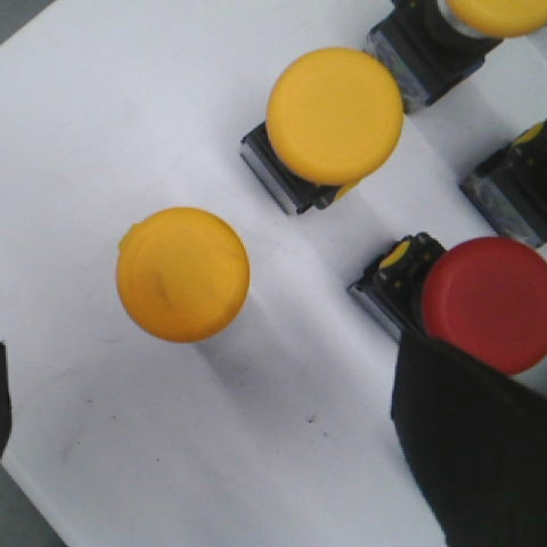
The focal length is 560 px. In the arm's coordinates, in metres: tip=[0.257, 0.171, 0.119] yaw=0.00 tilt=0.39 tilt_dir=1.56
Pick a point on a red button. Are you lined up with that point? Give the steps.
Red button: pixel (492, 295)
Going straight down, the gripper lands at: (191, 339)
Offset right in the image ≈ 0.081 m
Offset up in the image ≈ 0.025 m
Image right, in the arm's axes = (cos(yaw), sin(yaw)) = (cos(0.00), sin(0.00)) = (1.000, 0.000)
Image up, in the arm's axes = (-sin(yaw), cos(yaw)) = (0.000, 1.000)
Move = offset right × image right + offset up × image up = 0.081 × (1.000, 0.000) + 0.025 × (0.000, 1.000) = (0.081, 0.025) m
New position = tip + move = (0.257, 0.171) + (0.081, 0.025) = (0.338, 0.196) m
Length of the move = √(0.081² + 0.025²) = 0.085 m
Lined up (within 0.02 m)? 0.085 ≥ 0.02, so no
